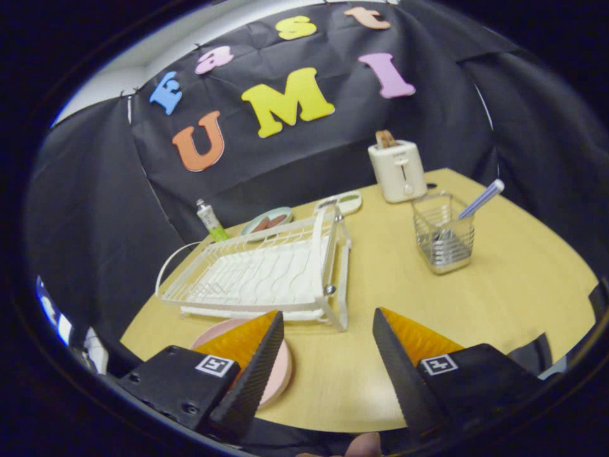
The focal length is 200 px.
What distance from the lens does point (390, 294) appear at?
248 mm

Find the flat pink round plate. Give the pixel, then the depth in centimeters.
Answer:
(278,371), 18.8 centimeters

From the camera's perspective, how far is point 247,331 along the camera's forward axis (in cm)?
11.0

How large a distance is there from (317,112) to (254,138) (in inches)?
11.68

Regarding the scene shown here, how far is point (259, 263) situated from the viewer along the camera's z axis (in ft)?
1.579

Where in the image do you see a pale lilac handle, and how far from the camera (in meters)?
[482,198], 0.164 meters

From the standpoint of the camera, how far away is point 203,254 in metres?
0.522

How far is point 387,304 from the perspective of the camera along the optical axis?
233 mm

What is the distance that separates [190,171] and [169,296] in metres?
0.766

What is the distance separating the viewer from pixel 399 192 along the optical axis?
47.3cm

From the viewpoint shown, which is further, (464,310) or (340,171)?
(340,171)

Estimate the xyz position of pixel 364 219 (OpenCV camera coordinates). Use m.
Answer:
(0.154, -0.026, 0.512)

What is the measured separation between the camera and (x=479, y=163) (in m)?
0.619

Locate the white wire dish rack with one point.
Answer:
(263, 270)

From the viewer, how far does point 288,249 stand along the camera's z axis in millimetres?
481

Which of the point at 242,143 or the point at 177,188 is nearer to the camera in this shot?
the point at 242,143

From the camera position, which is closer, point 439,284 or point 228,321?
point 439,284

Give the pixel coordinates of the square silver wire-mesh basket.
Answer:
(443, 233)

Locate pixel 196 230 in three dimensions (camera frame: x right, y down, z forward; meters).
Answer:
(-0.613, 0.006, 1.037)

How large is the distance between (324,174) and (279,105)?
1.351ft

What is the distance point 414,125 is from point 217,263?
0.923 m

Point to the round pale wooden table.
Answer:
(521, 285)
